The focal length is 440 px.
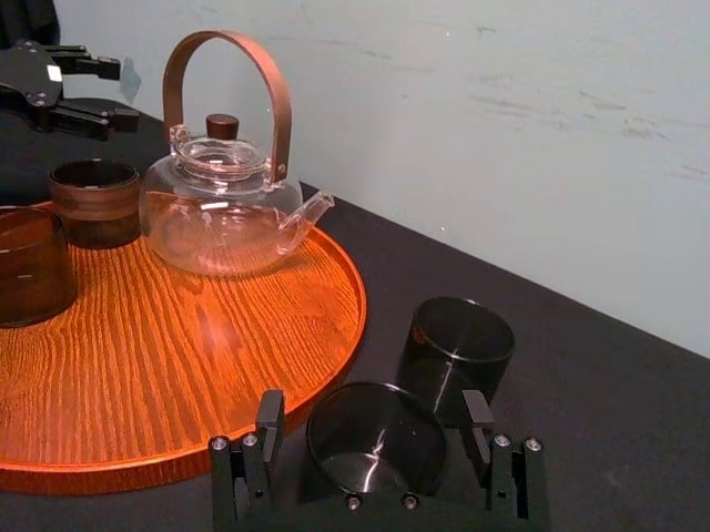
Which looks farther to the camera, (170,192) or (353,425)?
(170,192)

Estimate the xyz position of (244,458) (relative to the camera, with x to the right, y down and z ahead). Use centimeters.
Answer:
(-3.8, 6.3, 14.6)

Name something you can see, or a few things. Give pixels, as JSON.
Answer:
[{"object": "glass", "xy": [376, 449]}]

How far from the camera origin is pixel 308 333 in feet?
1.08

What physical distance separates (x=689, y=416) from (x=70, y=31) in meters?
1.10

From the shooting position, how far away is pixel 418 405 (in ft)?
0.73

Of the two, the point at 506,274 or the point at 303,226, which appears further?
the point at 506,274

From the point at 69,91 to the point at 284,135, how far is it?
83.0 centimetres

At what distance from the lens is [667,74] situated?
34.9cm

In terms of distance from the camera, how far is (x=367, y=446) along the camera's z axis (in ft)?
0.80

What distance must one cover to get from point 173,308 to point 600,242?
1.274 ft

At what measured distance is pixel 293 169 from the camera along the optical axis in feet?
2.01

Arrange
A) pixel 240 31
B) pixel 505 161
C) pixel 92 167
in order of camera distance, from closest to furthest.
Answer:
pixel 92 167 < pixel 505 161 < pixel 240 31

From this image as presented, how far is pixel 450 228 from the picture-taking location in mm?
506

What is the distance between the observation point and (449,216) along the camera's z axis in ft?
1.64

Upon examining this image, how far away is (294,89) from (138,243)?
11.62 inches

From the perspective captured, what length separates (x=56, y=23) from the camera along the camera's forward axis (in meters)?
0.84

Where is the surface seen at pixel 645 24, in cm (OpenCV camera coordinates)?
(23.0, -19.8, 34.6)
